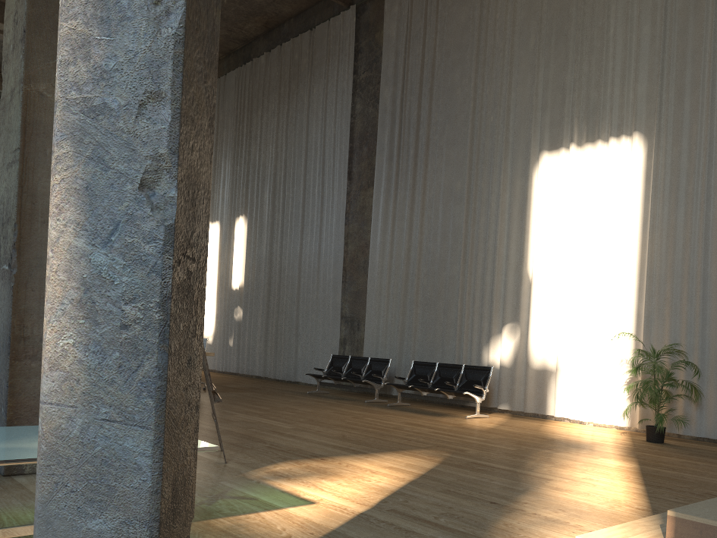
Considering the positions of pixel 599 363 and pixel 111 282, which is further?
pixel 599 363

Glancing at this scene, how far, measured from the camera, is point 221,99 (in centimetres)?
2023

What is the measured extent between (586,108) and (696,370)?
4436 millimetres

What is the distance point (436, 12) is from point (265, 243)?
7.00m

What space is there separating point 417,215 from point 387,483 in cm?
899

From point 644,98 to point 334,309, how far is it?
7.64m

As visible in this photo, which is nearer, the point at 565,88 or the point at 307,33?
the point at 565,88

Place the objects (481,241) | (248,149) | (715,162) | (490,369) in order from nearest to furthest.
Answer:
(715,162), (490,369), (481,241), (248,149)

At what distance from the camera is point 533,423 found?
1020 centimetres

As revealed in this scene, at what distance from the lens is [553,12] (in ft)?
38.3

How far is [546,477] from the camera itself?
569cm

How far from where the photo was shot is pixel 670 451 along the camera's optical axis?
25.8 feet

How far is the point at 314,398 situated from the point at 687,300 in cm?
649

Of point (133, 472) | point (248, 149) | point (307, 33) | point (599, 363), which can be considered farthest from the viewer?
point (248, 149)

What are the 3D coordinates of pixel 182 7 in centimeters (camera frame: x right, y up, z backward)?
(-44, 64, -174)

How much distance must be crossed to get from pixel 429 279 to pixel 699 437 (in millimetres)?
5605

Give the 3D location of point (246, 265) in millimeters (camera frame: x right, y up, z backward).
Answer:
(-3047, 88, -18199)

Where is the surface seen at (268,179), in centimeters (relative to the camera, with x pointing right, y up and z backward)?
(-237, 231, -1788)

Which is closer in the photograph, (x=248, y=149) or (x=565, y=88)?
(x=565, y=88)

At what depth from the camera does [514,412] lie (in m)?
11.4

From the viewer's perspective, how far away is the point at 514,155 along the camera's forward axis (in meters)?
11.9

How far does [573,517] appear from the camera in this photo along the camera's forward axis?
169 inches

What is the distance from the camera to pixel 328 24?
1658 cm
